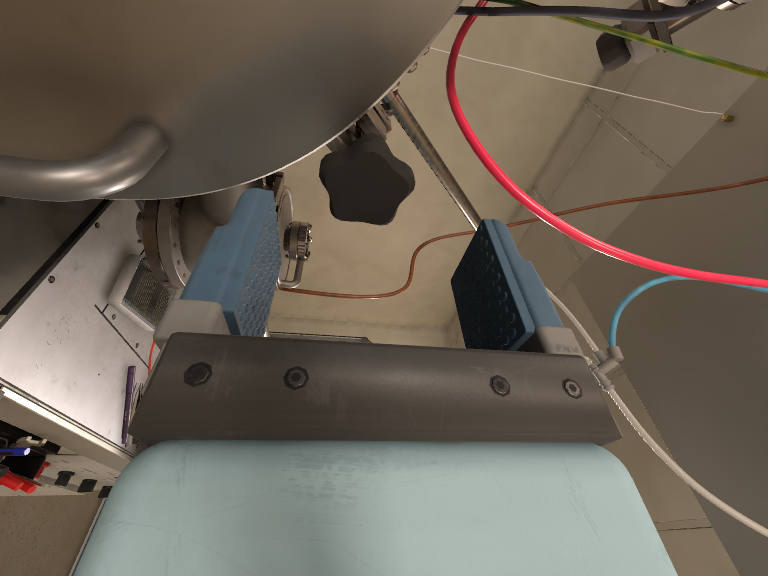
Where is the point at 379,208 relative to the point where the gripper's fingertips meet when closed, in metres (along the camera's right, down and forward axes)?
(0.001, -0.023, 0.034)

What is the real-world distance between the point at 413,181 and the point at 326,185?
4.3 cm

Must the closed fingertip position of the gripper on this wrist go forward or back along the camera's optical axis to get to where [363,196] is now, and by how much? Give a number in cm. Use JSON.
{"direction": "forward", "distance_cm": 2.8}

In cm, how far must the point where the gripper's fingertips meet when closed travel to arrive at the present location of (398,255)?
279.2

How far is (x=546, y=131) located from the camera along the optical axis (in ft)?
6.826

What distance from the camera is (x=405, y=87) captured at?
1850mm

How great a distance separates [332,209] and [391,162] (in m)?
0.040

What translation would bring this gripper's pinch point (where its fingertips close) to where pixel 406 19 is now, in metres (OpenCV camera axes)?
(0.013, -0.096, 0.004)

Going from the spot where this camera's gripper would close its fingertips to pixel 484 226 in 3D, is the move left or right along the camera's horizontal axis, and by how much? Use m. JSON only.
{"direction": "right", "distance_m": 0.042}

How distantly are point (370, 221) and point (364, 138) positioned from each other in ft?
0.138

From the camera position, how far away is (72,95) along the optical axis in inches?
5.94

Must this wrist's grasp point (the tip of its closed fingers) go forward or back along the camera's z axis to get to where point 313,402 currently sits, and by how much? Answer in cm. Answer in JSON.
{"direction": "back", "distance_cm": 7.1}

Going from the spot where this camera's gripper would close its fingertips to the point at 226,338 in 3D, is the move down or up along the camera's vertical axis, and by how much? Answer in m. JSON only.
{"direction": "down", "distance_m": 0.029}

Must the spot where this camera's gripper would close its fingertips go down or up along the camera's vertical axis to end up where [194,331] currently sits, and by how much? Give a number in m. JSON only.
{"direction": "down", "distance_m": 0.029}

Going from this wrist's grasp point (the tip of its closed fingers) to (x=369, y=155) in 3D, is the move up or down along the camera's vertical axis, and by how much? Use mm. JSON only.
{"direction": "up", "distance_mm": 41}

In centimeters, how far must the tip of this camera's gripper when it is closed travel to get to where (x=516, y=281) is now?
5.7

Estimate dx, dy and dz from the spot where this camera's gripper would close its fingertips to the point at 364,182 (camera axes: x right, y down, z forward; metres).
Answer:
(-0.006, -0.032, 0.022)

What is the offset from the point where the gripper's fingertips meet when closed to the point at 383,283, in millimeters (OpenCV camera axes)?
(-2, -27, 3070)

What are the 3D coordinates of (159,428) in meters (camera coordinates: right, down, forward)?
(-0.037, 0.023, 0.052)

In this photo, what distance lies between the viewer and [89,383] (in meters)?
0.478
